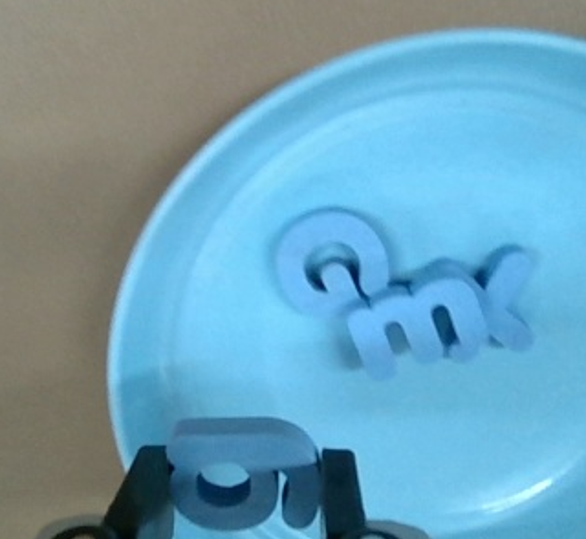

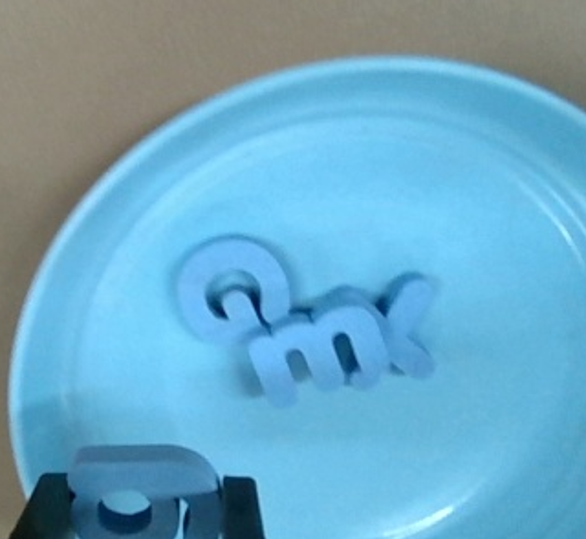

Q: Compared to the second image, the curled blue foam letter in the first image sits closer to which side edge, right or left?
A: Right
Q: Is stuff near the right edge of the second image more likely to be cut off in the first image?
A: Yes
